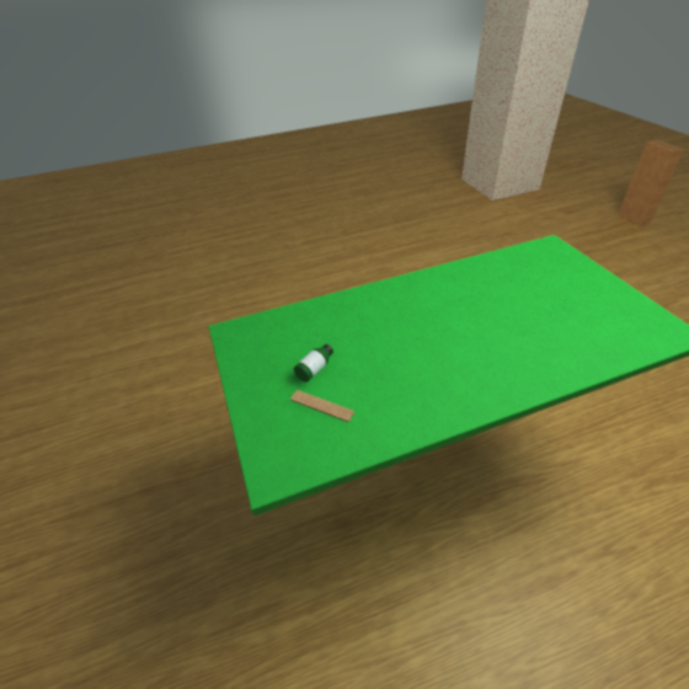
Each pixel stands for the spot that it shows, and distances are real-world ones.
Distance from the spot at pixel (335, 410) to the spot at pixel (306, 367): 12.4 cm
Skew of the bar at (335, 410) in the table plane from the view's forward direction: 61°
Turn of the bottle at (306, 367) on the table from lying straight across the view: 53°
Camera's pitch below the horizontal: 43°
